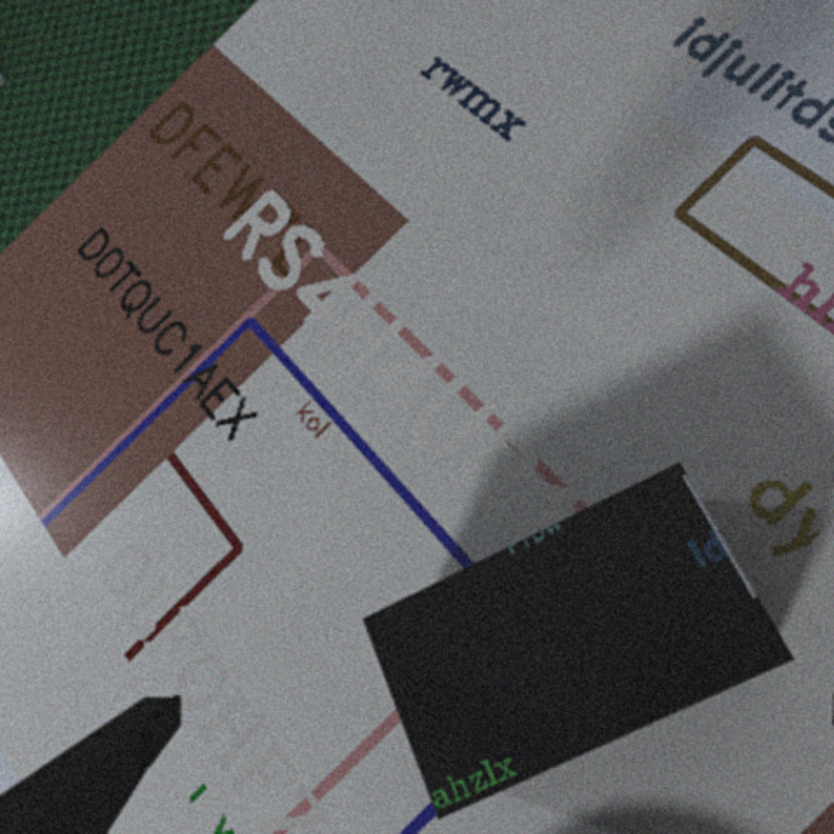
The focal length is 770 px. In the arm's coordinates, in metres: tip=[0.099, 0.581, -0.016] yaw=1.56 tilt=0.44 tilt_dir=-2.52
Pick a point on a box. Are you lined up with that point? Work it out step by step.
Box: pixel (570, 640)
Going straight down, the gripper lands at: (547, 692)
Gap right in the image ≈ 0.006 m
Gap up in the image ≈ 0.012 m
Image right, in the arm's axes = (cos(yaw), sin(yaw)) = (cos(1.56), sin(1.56)) = (0.011, 1.000)
Image up, in the arm's axes = (-sin(yaw), cos(yaw)) = (-1.000, 0.011)
Move = gap right * image right + gap up * image up = 0.006 * (0.011, 1.000) + 0.012 * (-1.000, 0.011) = (-0.012, 0.006) m
New position = tip + move = (0.099, 0.581) + (-0.012, 0.006) = (0.087, 0.587) m
Length of the move = sqrt((-0.012)^2 + 0.006^2) = 0.013 m
Lined up (within 0.02 m)? 0.013 < 0.02, so yes
